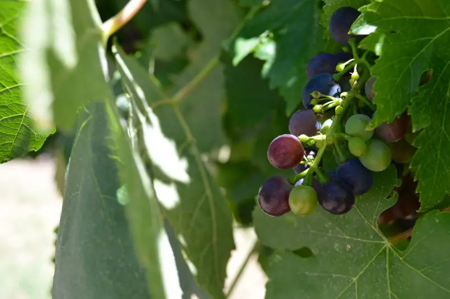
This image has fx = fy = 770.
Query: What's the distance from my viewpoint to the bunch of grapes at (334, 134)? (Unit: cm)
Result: 29.2 centimetres
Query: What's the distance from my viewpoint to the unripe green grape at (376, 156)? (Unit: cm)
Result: 29.1 centimetres
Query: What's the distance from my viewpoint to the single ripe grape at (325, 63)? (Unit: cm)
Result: 30.8 centimetres
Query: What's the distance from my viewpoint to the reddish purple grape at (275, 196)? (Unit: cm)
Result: 30.2 centimetres
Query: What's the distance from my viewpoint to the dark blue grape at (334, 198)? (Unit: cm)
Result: 29.0 centimetres
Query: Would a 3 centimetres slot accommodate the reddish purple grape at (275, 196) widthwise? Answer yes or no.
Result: yes
